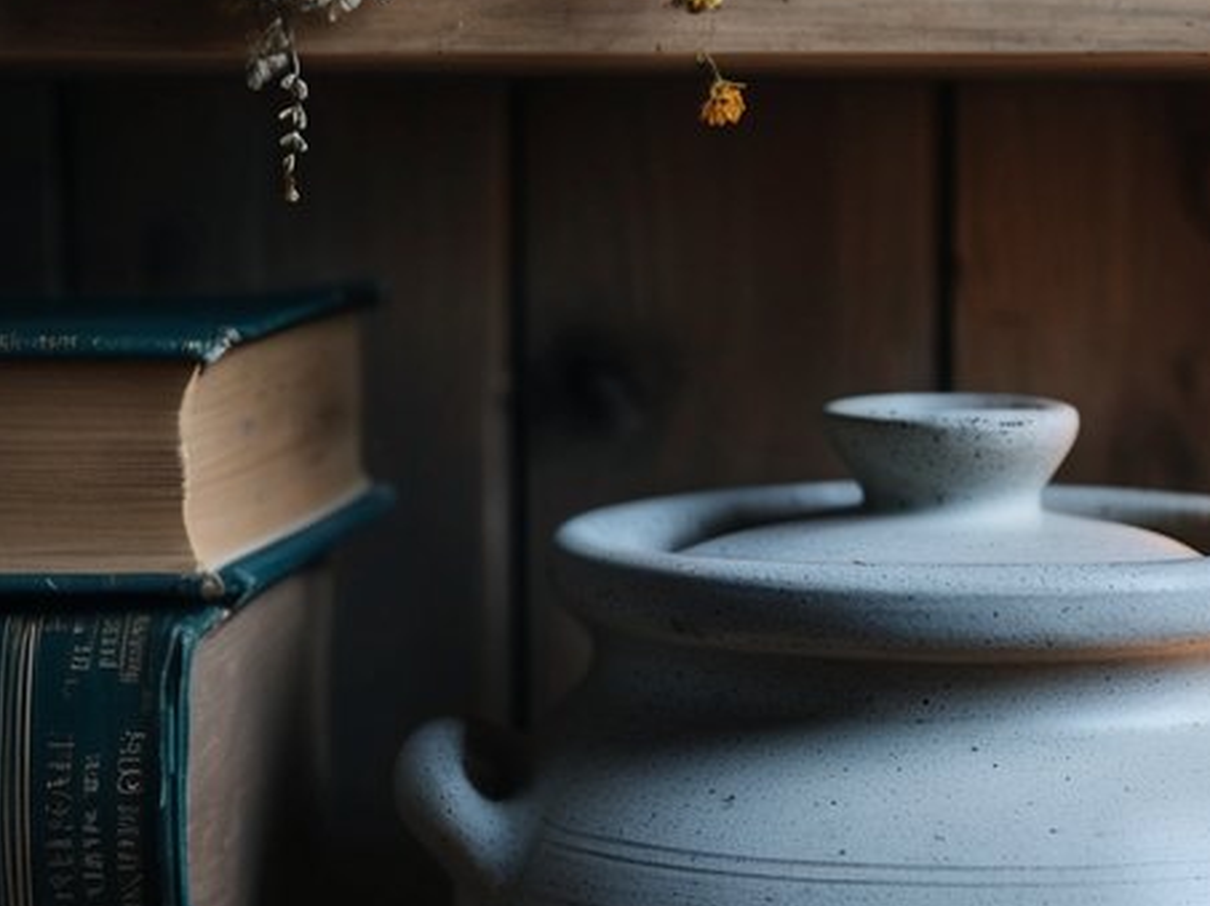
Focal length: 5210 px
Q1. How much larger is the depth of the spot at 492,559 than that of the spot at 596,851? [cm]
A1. The gap is 20.0 cm.

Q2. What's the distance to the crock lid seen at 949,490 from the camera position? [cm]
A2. Around 114.7 cm.

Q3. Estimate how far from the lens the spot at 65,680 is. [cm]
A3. Around 109.6 cm.

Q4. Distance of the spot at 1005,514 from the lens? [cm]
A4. 114.9 cm from the camera.

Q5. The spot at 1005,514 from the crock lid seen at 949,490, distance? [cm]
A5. That's roughly 1.4 cm.

